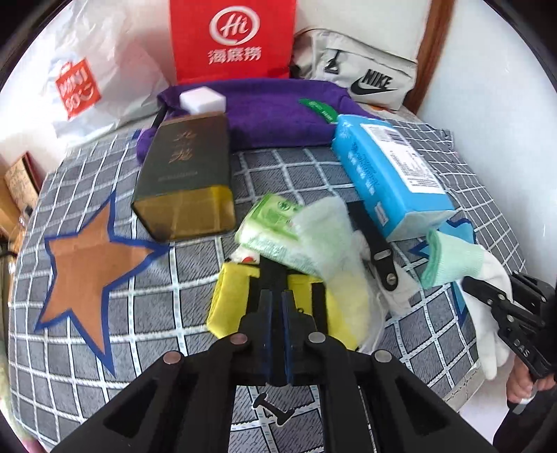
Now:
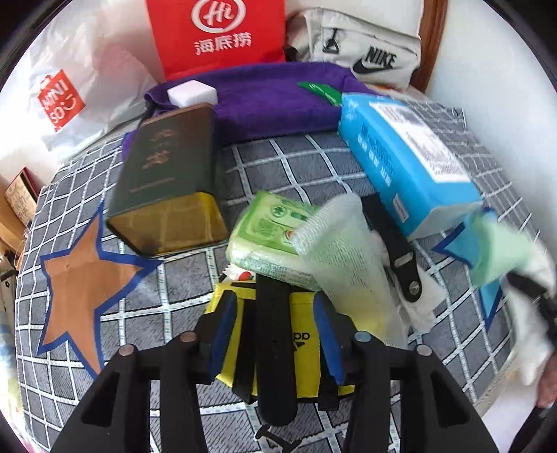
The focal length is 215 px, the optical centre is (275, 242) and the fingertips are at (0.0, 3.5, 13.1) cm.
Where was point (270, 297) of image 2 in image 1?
[270, 278]
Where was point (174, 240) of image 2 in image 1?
[186, 228]
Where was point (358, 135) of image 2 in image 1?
[349, 152]
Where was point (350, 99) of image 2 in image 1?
[344, 119]
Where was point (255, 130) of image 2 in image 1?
[259, 140]
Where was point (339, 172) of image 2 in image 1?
[331, 182]
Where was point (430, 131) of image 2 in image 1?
[412, 151]
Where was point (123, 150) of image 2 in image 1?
[137, 146]
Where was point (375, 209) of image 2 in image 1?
[359, 213]
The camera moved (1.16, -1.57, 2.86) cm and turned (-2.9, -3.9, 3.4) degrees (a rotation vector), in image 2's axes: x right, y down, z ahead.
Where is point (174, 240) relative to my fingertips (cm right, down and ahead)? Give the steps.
Same point in image 1: (186, 228)
Lens distortion: too large to triangulate
Depth ≈ 14.3 cm
Right of the camera ≈ -7.3 cm
Down from the camera ≈ -0.1 cm
Offset = (right, down, depth) − fingertips = (-7.3, -0.1, 14.3) − (0.0, 3.5, 13.1) = (-7.3, -3.6, 1.2) cm
Between the fingers? no
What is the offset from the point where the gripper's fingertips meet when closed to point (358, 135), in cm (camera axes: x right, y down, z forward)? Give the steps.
Same point in image 1: (349, 152)
Lens distortion: too large to triangulate
Depth ≈ 18.4 cm
Right of the camera ≈ 8.3 cm
Down from the camera ≈ -10.7 cm
Offset = (right, down, depth) − fingertips = (8.3, -10.7, 18.4) − (0.0, 3.5, 13.1) = (8.3, -14.2, 5.3) cm
Between the fingers? no
